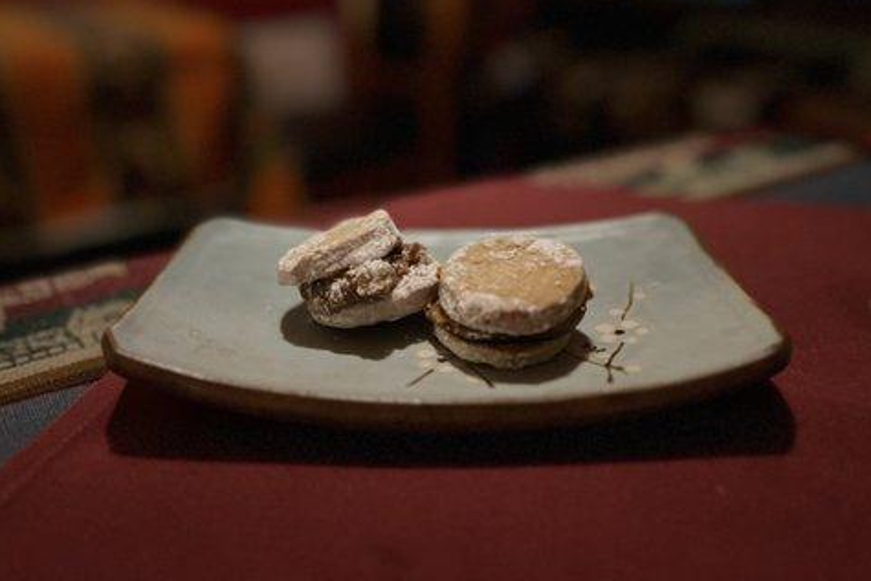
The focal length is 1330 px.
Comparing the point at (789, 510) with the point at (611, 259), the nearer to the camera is the point at (789, 510).
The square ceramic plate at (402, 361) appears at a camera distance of 405 millimeters.
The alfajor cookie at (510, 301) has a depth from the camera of 385 millimeters.
